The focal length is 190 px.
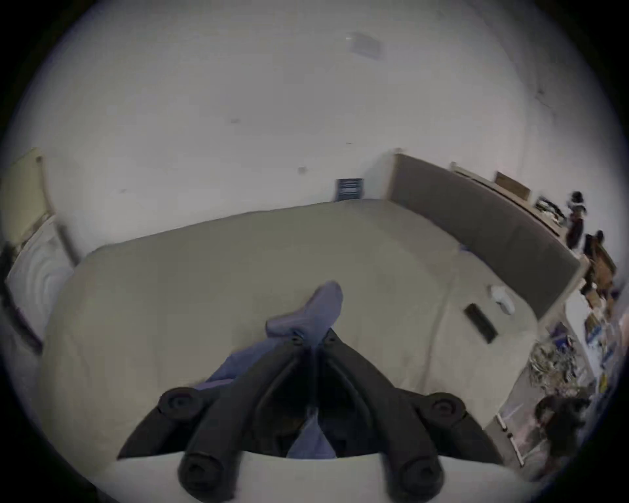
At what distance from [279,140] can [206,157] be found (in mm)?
355

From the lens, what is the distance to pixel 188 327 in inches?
14.56

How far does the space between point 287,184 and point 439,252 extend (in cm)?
79.6

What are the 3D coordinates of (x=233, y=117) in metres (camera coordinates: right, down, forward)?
(-0.365, -0.606, 0.641)

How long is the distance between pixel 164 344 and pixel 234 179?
30.01 inches

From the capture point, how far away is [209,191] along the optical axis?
79.3 cm

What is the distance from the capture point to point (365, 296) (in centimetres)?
49.1

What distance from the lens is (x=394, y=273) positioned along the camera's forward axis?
564 millimetres

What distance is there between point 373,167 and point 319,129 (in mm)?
426

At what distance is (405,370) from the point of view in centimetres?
32.2

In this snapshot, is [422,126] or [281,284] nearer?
[281,284]

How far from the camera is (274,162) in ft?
2.755

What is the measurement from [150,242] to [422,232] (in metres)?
1.290

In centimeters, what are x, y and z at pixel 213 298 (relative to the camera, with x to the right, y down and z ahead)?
(-28.2, 12.7, 45.6)

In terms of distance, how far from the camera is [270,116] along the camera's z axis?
69.9 centimetres

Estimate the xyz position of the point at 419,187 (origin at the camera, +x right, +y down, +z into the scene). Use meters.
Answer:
(0.567, -0.350, 0.868)

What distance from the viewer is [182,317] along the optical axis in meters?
0.388

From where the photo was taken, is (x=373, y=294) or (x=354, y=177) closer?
(x=373, y=294)

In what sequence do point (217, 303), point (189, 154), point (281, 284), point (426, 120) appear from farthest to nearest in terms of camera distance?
point (426, 120) → point (189, 154) → point (281, 284) → point (217, 303)

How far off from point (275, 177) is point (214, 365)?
85.1 cm

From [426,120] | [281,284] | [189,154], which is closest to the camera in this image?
[281,284]

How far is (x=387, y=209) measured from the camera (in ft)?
3.189
